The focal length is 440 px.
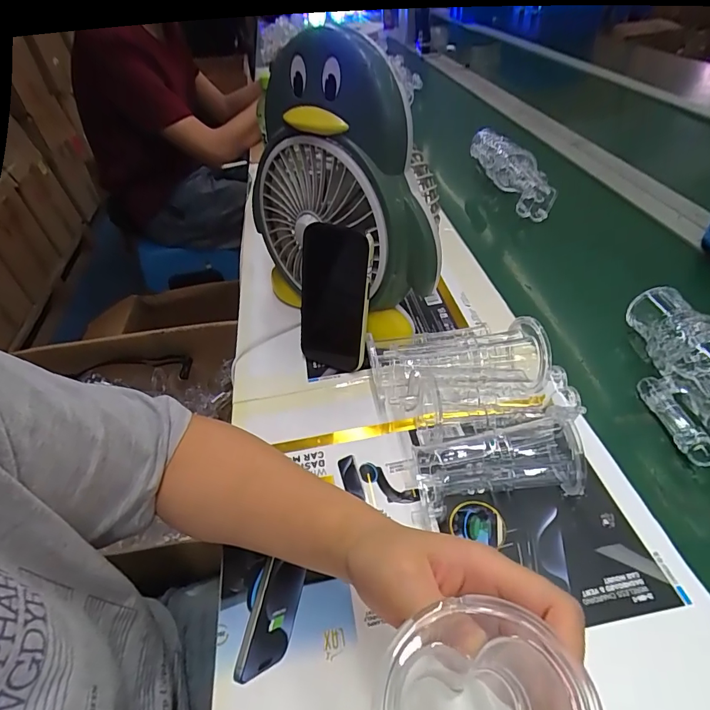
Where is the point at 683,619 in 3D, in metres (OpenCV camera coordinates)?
(0.216, 0.175, 0.287)

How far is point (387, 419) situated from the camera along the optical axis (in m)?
0.429

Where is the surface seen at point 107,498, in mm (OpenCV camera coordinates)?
(-172, 100, 302)

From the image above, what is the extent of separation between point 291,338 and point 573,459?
0.320 metres

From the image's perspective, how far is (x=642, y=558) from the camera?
0.314 metres

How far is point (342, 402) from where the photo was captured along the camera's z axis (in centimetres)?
44.8

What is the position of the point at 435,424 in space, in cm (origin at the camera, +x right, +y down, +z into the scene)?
(7.6, 6.6, 41.1)

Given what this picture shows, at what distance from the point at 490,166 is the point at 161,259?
1018 millimetres

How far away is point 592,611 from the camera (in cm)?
29.4

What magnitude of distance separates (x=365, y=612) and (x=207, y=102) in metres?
1.489

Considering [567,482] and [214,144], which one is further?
[214,144]

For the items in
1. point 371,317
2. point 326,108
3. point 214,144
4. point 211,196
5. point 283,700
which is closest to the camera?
point 283,700

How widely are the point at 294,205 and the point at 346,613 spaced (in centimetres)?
38.8

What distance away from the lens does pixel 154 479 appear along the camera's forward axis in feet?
1.075

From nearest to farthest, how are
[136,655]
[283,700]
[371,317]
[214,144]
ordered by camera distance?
[283,700], [136,655], [371,317], [214,144]

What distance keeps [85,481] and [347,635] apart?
20.3cm

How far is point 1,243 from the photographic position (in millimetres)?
1657

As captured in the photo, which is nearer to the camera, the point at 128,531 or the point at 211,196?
the point at 128,531

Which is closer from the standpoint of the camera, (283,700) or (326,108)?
(283,700)

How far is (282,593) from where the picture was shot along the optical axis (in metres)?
0.321

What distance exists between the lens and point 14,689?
20.8cm

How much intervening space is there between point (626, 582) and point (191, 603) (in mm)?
411

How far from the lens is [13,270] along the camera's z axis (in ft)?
5.555
